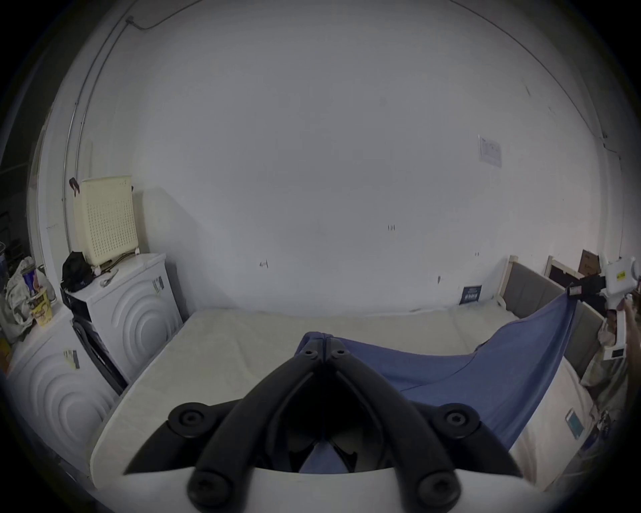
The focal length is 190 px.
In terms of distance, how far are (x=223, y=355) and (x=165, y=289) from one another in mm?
579

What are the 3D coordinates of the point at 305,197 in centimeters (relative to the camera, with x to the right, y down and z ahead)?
(-7.3, -27.9, 86.2)

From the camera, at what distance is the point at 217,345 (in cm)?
69.3

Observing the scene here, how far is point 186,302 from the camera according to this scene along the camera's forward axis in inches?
42.54

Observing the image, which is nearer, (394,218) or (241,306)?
(394,218)

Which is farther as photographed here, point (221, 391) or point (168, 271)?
point (168, 271)

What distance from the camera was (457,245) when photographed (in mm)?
902

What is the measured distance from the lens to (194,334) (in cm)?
73.2

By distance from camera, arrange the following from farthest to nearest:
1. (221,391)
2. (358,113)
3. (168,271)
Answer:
1. (168,271)
2. (358,113)
3. (221,391)

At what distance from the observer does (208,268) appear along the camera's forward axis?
3.267 feet

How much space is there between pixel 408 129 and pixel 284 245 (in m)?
0.858

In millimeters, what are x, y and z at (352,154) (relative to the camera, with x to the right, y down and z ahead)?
(147, -476, 791)

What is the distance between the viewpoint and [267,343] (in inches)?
29.41

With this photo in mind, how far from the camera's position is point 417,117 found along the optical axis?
2.315 feet

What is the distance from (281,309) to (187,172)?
3.132 feet

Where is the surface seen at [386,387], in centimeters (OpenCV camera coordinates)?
(2.6, 5.2, 6.2)

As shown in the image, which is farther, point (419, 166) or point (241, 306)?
point (241, 306)

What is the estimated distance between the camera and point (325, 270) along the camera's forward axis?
0.966 meters

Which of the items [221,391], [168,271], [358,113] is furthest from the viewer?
[168,271]

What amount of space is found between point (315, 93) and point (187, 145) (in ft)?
2.437

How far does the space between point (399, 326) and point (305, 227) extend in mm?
674

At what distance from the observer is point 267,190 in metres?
0.857

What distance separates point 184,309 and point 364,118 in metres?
1.604
